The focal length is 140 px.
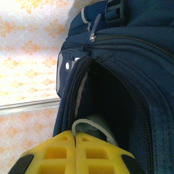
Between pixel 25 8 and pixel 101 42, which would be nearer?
pixel 101 42

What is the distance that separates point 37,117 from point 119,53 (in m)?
0.692

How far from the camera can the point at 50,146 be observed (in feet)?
0.231

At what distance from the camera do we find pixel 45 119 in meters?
0.749

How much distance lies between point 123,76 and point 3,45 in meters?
0.356

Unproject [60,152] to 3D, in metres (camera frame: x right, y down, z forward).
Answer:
(-0.013, 0.033, 0.071)

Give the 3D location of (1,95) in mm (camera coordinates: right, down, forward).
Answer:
(-373, 35, 589)

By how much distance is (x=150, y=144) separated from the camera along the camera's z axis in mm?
95

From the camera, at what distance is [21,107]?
2.357 ft

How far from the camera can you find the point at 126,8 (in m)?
0.173

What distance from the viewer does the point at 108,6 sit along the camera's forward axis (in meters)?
0.185

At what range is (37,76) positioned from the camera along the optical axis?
538 mm

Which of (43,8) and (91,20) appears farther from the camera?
(43,8)

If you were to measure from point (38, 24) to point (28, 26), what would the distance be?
2.4 cm

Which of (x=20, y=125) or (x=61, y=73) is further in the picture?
(x=20, y=125)

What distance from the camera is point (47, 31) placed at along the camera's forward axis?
35.7cm

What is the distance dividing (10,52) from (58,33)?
0.491 ft
